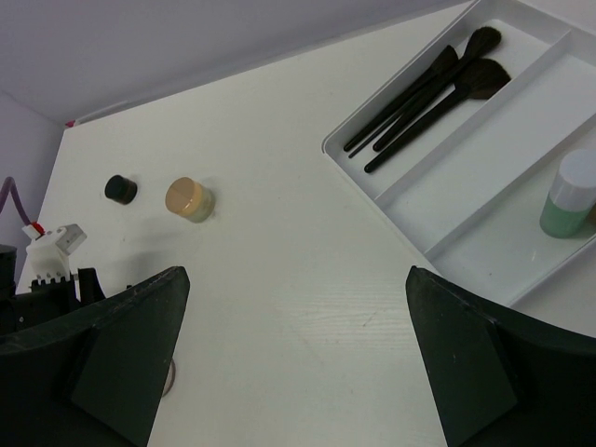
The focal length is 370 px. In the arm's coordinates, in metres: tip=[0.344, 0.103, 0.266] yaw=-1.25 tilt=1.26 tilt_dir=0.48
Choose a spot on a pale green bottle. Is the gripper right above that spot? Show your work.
Pale green bottle: pixel (568, 207)
Going straight down, the gripper lands at: (413, 328)
Offset right in the image ≈ 0.137 m
Offset up in the image ≈ 0.075 m
Image right, in the arm's axes = (cos(yaw), sin(yaw)) = (cos(-1.25), sin(-1.25)) = (0.315, -0.949)
Image up, in the arm's axes = (-sin(yaw), cos(yaw)) = (0.949, 0.315)
Move = offset right × image right + offset up × image up = 0.137 × (0.315, -0.949) + 0.075 × (0.949, 0.315) = (0.114, -0.106) m
New position = tip + move = (0.344, 0.103) + (0.114, -0.106) = (0.458, -0.003) m
Length of the move = √(0.114² + (-0.106)²) = 0.156 m
Lined up (within 0.02 m)? 0.156 ≥ 0.02, so no
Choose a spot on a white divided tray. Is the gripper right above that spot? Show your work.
White divided tray: pixel (372, 182)
Going straight down, the gripper lands at: (413, 328)
Offset right in the image ≈ -0.028 m
Offset up in the image ≈ 0.169 m
Image right, in the arm's axes = (cos(yaw), sin(yaw)) = (cos(-1.25), sin(-1.25)) = (0.315, -0.949)
Image up, in the arm's axes = (-sin(yaw), cos(yaw)) = (0.949, 0.315)
Move = offset right × image right + offset up × image up = -0.028 × (0.315, -0.949) + 0.169 × (0.949, 0.315) = (0.152, 0.080) m
New position = tip + move = (0.344, 0.103) + (0.152, 0.080) = (0.496, 0.183) m
Length of the move = √(0.152² + 0.080²) = 0.172 m
Lined up (within 0.02 m)? 0.172 ≥ 0.02, so no
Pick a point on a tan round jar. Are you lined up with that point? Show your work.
Tan round jar: pixel (189, 199)
Going straight down, the gripper lands at: (413, 328)
Offset right in the image ≈ -0.276 m
Offset up in the image ≈ 0.179 m
Image right, in the arm's axes = (cos(yaw), sin(yaw)) = (cos(-1.25), sin(-1.25)) = (0.315, -0.949)
Image up, in the arm's axes = (-sin(yaw), cos(yaw)) = (0.949, 0.315)
Move = offset right × image right + offset up × image up = -0.276 × (0.315, -0.949) + 0.179 × (0.949, 0.315) = (0.083, 0.318) m
New position = tip + move = (0.344, 0.103) + (0.083, 0.318) = (0.427, 0.421) m
Length of the move = √(0.083² + 0.318²) = 0.329 m
Lined up (within 0.02 m)? 0.329 ≥ 0.02, so no
